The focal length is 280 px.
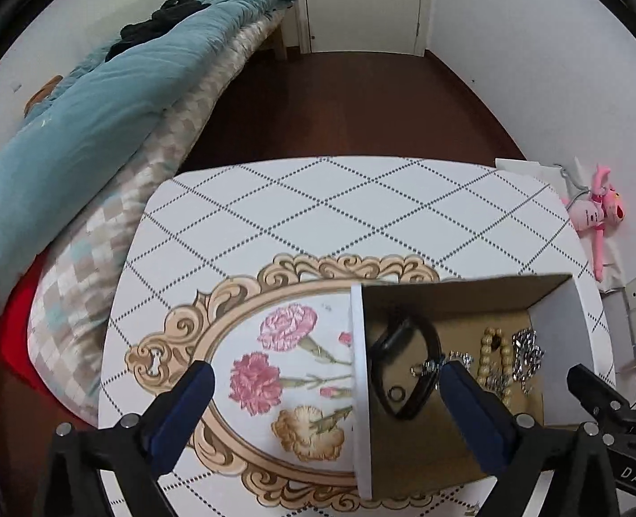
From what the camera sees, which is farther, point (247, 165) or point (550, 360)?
point (247, 165)

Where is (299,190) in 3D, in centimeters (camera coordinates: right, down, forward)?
(-1.9, -7.2, 28.2)

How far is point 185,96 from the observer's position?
1.438 feet

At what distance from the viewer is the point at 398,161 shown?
0.297 metres

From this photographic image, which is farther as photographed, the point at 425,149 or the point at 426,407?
the point at 425,149

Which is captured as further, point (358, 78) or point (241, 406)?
point (358, 78)

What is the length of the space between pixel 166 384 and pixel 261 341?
9.6 cm

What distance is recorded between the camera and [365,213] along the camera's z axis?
0.261m

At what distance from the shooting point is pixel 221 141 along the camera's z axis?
1062 mm

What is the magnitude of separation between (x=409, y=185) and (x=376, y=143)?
2.684 ft

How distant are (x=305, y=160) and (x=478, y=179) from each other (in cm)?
20.9

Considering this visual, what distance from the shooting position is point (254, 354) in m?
0.201

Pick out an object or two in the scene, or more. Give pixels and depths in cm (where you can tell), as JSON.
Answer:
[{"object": "table", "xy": [323, 202], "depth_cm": 27.1}, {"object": "silver chain", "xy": [528, 352]}, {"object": "wooden bead string", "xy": [495, 359]}, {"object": "open cardboard box", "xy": [555, 305], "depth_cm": 15.8}, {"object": "black band", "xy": [405, 372]}, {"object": "teal quilt", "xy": [77, 127]}]

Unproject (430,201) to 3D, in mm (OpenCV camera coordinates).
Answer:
(116, -61, 265)

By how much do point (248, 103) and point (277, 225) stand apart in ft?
4.183

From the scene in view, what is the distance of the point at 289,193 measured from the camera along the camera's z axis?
0.921ft

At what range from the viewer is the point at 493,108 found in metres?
0.984

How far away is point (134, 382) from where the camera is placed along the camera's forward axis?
18.9 centimetres
